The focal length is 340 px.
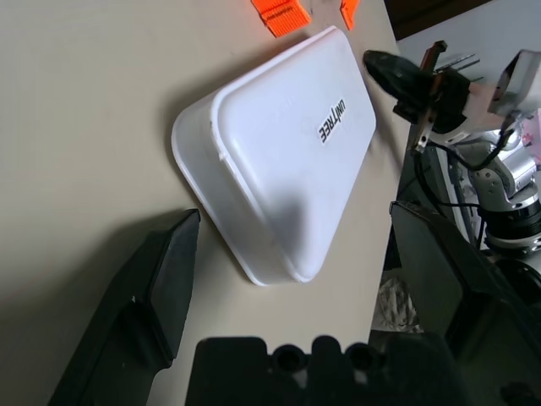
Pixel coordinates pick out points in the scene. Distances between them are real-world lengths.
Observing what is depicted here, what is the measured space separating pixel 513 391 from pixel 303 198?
0.362 ft

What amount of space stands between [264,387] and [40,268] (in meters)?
0.075

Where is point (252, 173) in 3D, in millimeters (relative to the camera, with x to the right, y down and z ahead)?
(-7, -12, 131)

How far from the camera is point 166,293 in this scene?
0.088 metres

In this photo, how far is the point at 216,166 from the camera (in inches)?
5.03

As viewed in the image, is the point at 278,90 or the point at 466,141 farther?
the point at 466,141

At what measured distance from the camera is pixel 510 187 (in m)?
0.389

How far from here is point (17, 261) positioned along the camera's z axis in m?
0.089

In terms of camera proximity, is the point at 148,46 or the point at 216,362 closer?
the point at 216,362

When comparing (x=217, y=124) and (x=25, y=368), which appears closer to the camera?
(x=25, y=368)

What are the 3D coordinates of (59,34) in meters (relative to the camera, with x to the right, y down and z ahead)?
(-0.068, -0.055, 0.107)

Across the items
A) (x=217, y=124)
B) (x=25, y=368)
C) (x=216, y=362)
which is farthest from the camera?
(x=217, y=124)

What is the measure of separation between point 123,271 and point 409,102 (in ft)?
1.217

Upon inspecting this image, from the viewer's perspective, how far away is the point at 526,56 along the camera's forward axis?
0.946 feet

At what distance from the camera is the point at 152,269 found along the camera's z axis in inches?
3.30

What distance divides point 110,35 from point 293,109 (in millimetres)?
85

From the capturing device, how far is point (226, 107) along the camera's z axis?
12.4 centimetres

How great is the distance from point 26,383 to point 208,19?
17.0 cm

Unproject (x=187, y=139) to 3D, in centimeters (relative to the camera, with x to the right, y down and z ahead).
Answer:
(-3.2, -2.5, 12.9)

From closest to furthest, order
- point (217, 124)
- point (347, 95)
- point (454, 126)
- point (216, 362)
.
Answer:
point (216, 362) < point (217, 124) < point (347, 95) < point (454, 126)

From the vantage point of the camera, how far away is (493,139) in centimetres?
37.2

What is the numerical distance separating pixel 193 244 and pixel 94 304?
36 millimetres

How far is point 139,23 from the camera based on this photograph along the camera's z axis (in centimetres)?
13.4
